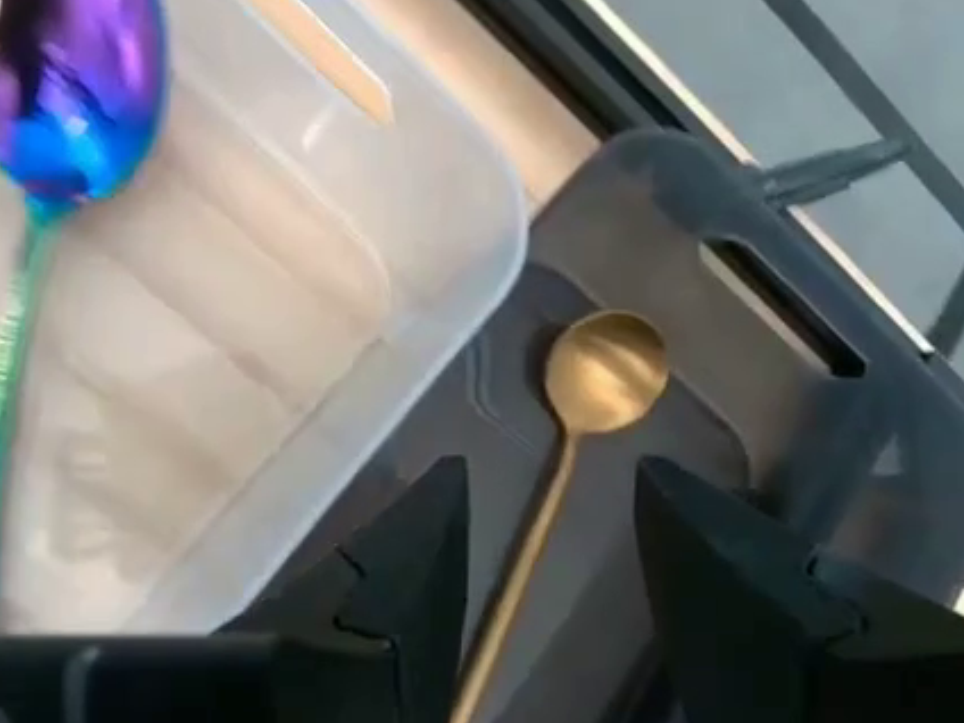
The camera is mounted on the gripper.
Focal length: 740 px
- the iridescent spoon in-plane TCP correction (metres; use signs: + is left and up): 0.10, 0.06
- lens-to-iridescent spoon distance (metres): 0.16
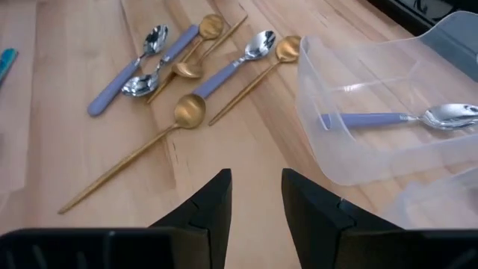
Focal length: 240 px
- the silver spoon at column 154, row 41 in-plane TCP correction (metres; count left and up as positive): 0.13, 0.06
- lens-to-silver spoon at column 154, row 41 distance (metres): 0.34
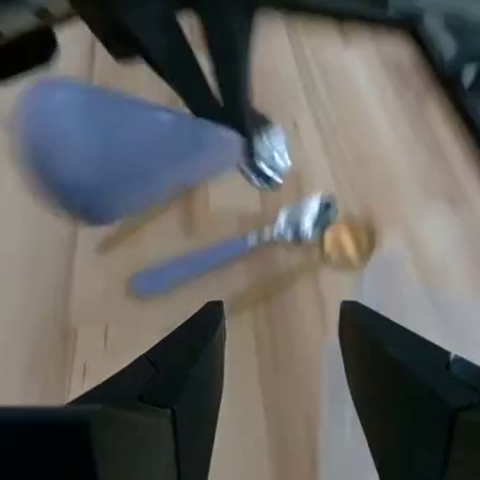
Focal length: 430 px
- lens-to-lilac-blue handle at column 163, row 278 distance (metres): 0.28
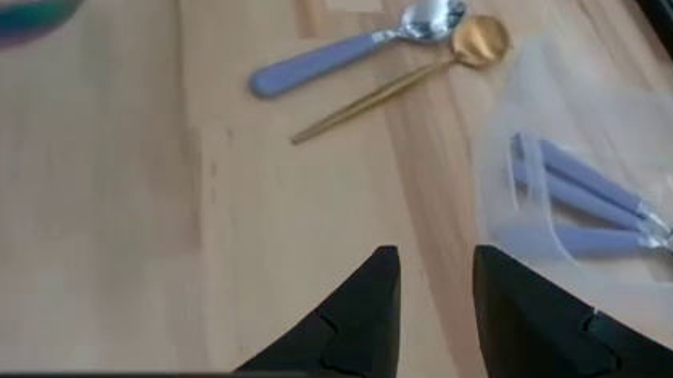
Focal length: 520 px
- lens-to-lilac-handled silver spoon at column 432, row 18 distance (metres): 0.35
